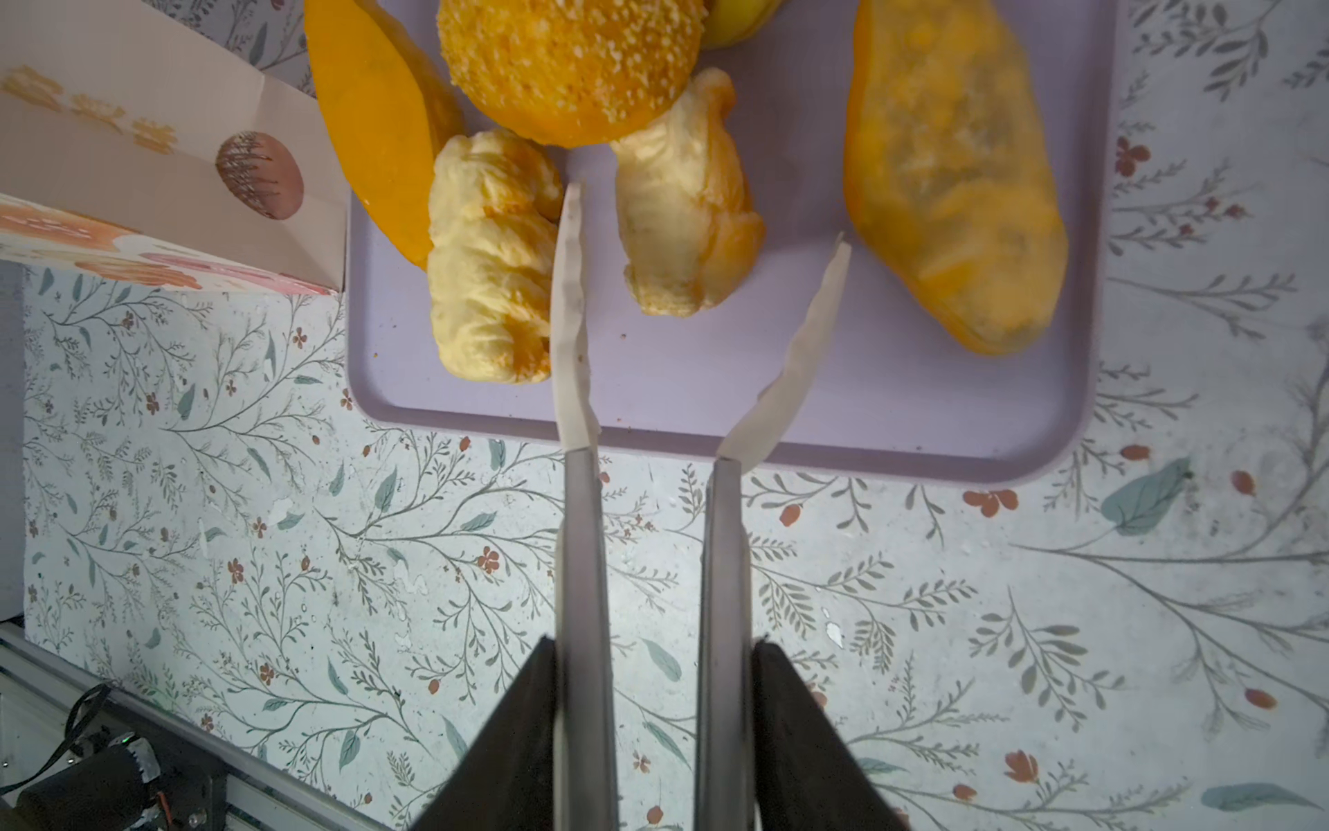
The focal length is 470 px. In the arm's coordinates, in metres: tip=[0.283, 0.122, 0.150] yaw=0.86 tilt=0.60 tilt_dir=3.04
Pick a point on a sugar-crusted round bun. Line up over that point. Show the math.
Sugar-crusted round bun: at (570, 70)
Going straight down, the gripper lands at: (654, 670)
Offset right in the image ~ -0.037 m
Offset up in the image ~ 0.142 m
Image right, in the arm's axes = (cos(yaw), sin(yaw)) = (cos(0.86), sin(0.86)) = (0.652, 0.758)
Image up, in the arm's axes = (-sin(yaw), cos(yaw)) = (-0.758, 0.652)
Move = offset right * image right + offset up * image up = -0.037 * (0.652, 0.758) + 0.142 * (-0.758, 0.652) = (-0.132, 0.065) m
New position = tip + move = (0.283, 0.122) + (-0.132, 0.065) = (0.151, 0.187) m
Distance to move = sqrt((-0.132)**2 + 0.065**2) = 0.147 m
Lined up to begin with (within 0.02 m)? 0.147 >= 0.02, so no
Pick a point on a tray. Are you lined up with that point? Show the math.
Tray: at (925, 410)
Going straight down, the gripper lands at: (654, 670)
Offset right in the image ~ 0.070 m
Offset up in the image ~ 0.049 m
Image right, in the arm's axes = (cos(yaw), sin(yaw)) = (cos(0.86), sin(0.86)) = (0.652, 0.758)
Image up, in the arm's axes = (-sin(yaw), cos(yaw)) = (-0.758, 0.652)
Move = offset right * image right + offset up * image up = 0.070 * (0.652, 0.758) + 0.049 * (-0.758, 0.652) = (0.008, 0.085) m
New position = tip + move = (0.283, 0.122) + (0.008, 0.085) = (0.291, 0.207) m
Distance to move = sqrt(0.008**2 + 0.085**2) = 0.085 m
Lined up (within 0.02 m)? 0.085 >= 0.02, so no
